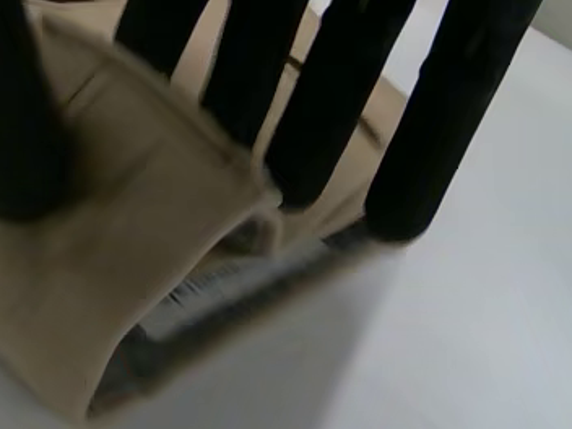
farthest of the point at (567, 129) and the point at (496, 145): point at (567, 129)
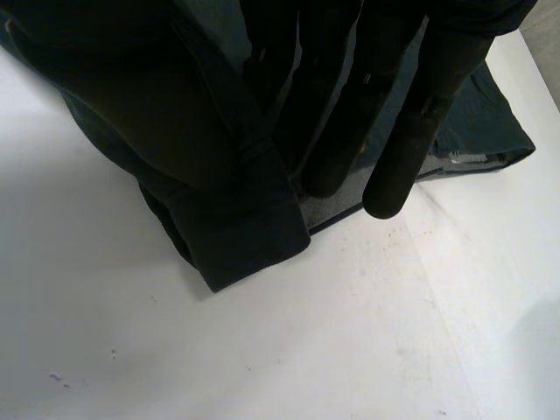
farthest of the point at (159, 248) and the point at (426, 398): point at (426, 398)
